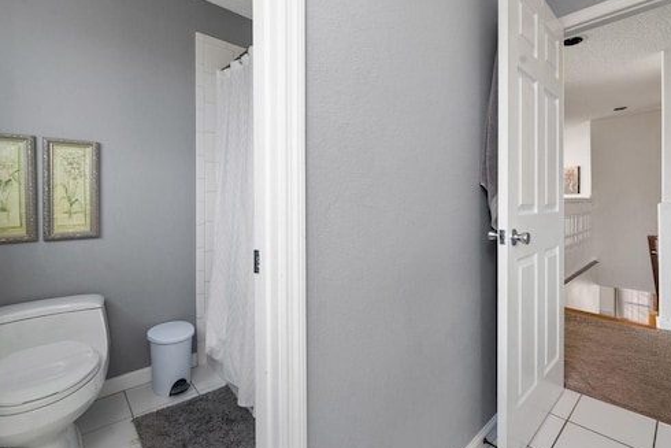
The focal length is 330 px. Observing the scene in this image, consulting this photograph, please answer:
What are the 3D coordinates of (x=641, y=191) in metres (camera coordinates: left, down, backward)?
(-4.40, -0.48, -4.33)

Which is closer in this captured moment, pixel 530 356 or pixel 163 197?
pixel 530 356

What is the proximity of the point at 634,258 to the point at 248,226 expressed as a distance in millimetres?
5490

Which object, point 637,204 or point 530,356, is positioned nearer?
point 530,356

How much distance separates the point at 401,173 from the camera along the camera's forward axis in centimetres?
103

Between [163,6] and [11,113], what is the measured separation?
1.03 meters

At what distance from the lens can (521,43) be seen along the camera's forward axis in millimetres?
1219

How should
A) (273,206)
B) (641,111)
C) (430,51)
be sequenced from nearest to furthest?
(273,206) → (430,51) → (641,111)

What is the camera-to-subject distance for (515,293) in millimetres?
1269

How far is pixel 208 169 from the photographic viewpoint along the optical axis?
2310 millimetres

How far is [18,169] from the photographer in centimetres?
172

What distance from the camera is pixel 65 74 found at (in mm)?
1796

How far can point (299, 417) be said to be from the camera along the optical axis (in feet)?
2.68

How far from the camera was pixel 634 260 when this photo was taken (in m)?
4.46

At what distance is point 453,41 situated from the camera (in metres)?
1.21

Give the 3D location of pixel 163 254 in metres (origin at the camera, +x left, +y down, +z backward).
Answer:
(1.07, 0.18, -2.19)

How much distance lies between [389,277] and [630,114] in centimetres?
567

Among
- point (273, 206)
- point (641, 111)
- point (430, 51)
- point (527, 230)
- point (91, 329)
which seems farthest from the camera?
point (641, 111)

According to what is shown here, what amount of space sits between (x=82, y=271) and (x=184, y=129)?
991mm

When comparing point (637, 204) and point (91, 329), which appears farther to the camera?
point (637, 204)

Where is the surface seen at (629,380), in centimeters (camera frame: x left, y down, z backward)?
(-175, 92, -188)

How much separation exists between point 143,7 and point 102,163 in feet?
3.20

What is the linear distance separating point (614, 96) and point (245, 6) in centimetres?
425
